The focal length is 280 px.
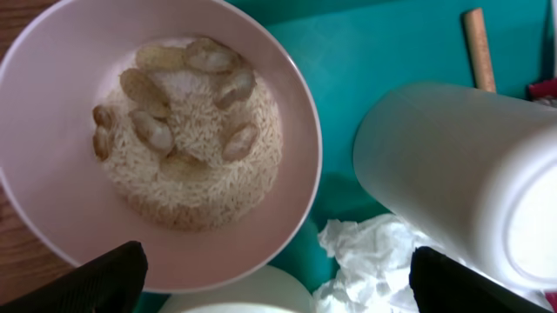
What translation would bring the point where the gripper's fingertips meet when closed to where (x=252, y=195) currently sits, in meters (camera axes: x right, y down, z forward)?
(-0.013, -0.014, 0.052)

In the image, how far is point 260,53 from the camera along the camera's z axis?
11.1 centimetres

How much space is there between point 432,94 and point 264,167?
0.088m

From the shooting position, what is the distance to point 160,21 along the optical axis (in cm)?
11.2

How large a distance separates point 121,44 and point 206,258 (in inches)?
4.05

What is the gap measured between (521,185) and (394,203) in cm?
5.8

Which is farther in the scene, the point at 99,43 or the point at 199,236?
the point at 199,236

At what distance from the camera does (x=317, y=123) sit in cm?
10.4

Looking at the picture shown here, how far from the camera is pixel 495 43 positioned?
0.148 meters

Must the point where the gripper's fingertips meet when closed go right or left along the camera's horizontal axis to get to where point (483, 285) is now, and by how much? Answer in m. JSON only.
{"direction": "right", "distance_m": 0.049}

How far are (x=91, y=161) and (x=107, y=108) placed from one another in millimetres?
28

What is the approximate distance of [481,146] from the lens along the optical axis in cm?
8.8

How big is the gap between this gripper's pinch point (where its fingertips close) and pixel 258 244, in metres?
0.035

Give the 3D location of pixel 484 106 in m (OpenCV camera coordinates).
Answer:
(0.076, -0.019, 0.104)

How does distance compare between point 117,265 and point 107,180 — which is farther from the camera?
point 107,180

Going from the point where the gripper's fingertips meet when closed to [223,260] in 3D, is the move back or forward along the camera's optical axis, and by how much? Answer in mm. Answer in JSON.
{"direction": "forward", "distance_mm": 36}

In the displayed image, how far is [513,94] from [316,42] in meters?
0.115

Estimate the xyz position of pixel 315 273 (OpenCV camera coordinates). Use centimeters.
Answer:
(2.3, 7.5, 18.2)

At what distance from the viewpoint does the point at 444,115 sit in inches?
4.40

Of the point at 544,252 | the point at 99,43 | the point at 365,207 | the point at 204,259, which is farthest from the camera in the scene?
the point at 365,207

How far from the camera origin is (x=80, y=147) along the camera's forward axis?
0.431ft

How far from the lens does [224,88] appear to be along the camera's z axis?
0.134m

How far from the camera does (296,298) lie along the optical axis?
0.145 m

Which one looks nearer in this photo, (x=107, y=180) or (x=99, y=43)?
(x=99, y=43)

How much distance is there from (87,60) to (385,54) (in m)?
0.138

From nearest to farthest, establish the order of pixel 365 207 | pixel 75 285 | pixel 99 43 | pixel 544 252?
pixel 75 285 < pixel 544 252 < pixel 99 43 < pixel 365 207

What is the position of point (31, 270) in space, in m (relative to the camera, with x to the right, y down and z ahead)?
(-0.150, 0.069, 0.169)
